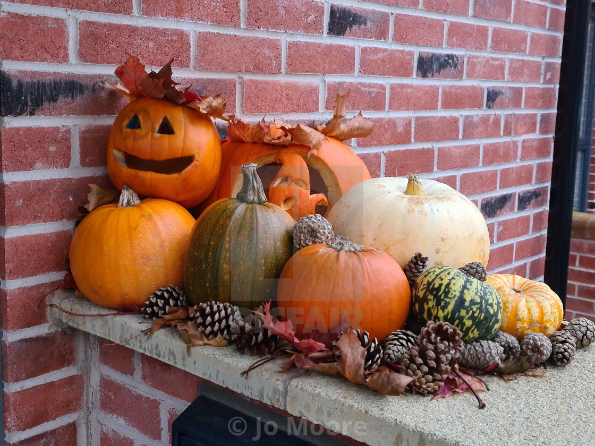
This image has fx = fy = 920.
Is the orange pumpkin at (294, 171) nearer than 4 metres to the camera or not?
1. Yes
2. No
1.
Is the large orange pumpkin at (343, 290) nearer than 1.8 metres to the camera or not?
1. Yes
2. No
1.
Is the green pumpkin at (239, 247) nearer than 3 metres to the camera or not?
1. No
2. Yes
2.
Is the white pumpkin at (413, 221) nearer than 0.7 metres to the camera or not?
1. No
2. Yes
1.
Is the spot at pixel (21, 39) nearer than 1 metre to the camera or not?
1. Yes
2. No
2.
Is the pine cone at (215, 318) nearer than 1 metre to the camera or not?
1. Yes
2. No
2.
